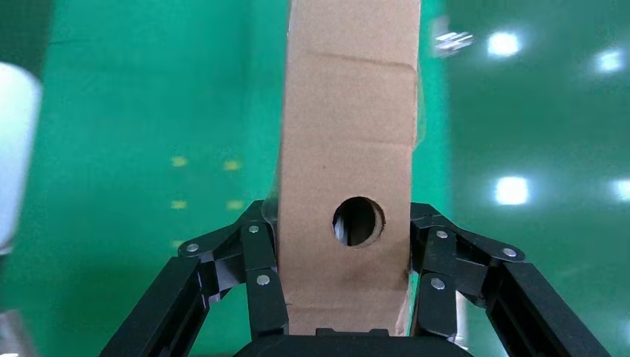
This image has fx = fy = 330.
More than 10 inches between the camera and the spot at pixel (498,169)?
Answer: yes
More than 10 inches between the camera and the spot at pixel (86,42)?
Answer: yes
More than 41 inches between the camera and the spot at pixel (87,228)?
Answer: no
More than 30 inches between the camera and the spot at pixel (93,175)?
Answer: no
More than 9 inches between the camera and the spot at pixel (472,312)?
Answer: yes
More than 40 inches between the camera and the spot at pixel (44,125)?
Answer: no
